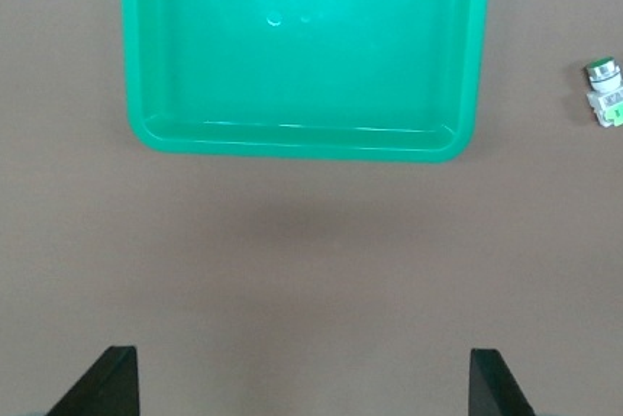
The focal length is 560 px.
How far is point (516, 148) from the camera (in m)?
0.579
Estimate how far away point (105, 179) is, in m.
0.581
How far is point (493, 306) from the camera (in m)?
0.624
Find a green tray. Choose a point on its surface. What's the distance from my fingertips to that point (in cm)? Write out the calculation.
Where the fingertips would meet: at (305, 360), depth ~ 16.4 cm
Green tray: at (309, 7), depth ~ 53.9 cm
Ahead = object depth - fingertip depth = 53.9 - 16.4 = 37.5 cm
Right of the fingertips ~ -2.0 cm
Down from the fingertips ~ -19.7 cm
Straight-line distance = sqrt(ahead**2 + right**2 + down**2) = sqrt(37.5**2 + (-2.0)**2 + (-19.7)**2) = 42.4 cm
